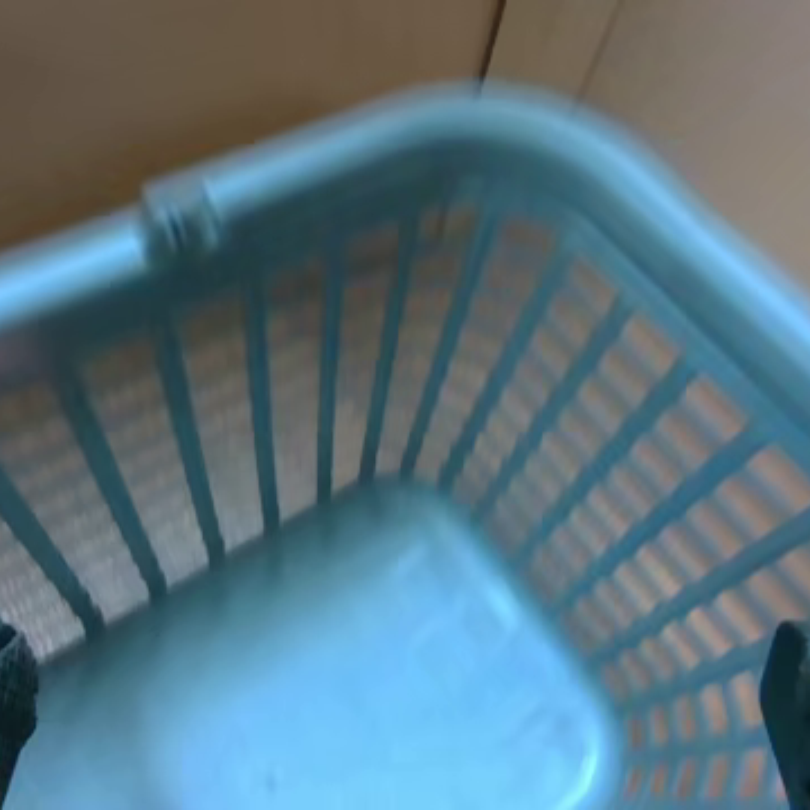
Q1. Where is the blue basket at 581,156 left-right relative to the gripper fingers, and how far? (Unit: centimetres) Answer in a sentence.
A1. The side offset from the fingertips to the blue basket at 581,156 works out to 7.1 cm right.

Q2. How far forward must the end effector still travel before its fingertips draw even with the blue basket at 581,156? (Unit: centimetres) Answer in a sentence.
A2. The blue basket at 581,156 lies ahead of the gripper tips, along the gripper axis, by 22.7 cm.

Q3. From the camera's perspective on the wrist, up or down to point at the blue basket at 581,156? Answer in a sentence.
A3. In the camera picture, the vertical way to aim at the blue basket at 581,156 is up.

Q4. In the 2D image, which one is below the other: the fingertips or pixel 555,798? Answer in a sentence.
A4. Pixel 555,798 appears below the fingertips in the 2D image.

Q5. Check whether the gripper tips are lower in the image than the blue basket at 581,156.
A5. Yes.

